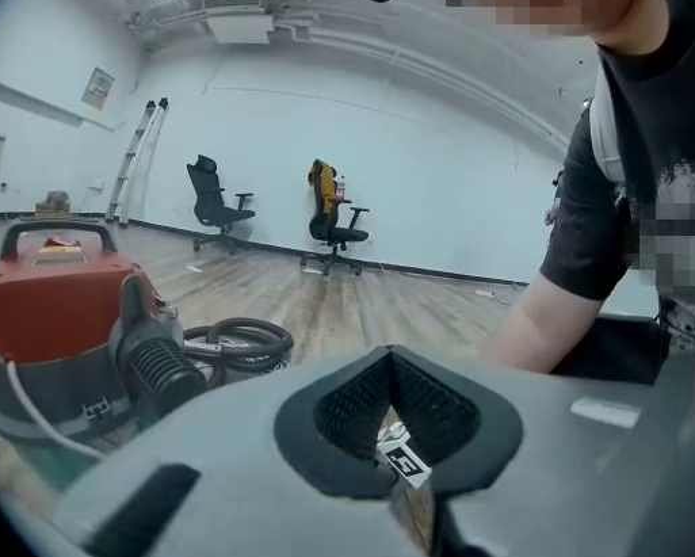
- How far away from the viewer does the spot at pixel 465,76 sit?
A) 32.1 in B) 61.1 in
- B) 61.1 in
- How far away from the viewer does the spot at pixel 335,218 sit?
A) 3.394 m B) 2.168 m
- B) 2.168 m
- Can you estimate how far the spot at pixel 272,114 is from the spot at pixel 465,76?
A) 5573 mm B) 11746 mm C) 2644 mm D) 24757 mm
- C) 2644 mm
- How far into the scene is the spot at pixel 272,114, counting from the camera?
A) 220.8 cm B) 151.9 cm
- A) 220.8 cm
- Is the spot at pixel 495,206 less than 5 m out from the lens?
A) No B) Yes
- B) Yes
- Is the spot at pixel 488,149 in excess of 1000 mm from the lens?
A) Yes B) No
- A) Yes
